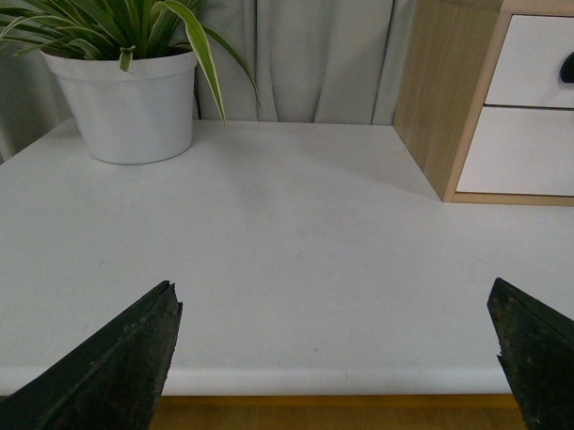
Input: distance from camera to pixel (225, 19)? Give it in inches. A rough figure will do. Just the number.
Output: 22
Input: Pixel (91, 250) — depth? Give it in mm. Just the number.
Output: 347
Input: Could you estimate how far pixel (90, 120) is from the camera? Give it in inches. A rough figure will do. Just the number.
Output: 18
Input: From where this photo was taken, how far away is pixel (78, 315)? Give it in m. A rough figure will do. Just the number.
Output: 0.28
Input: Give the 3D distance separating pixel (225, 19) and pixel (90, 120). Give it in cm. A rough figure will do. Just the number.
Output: 25
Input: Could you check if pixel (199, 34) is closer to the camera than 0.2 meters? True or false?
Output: False.
